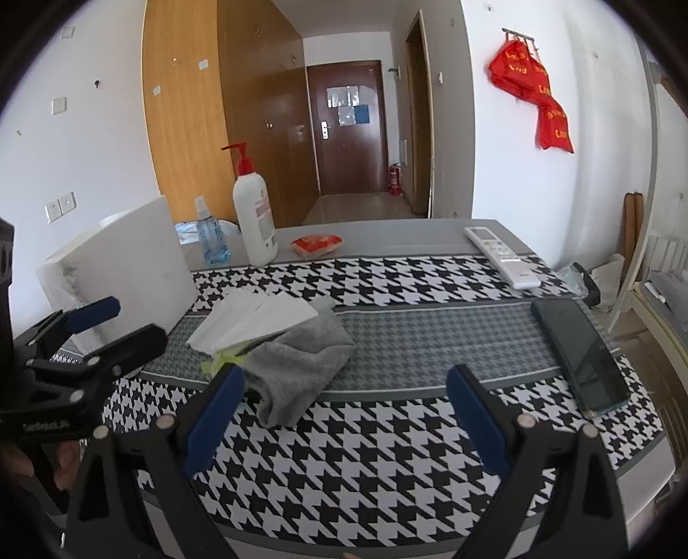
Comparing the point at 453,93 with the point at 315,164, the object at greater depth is the point at 315,164.
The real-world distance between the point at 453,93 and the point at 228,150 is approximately 131 cm.
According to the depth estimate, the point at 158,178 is 125 cm from the camera.
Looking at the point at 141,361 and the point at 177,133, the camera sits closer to the point at 141,361.
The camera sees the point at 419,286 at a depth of 32 cm.
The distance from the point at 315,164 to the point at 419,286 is 368 cm.
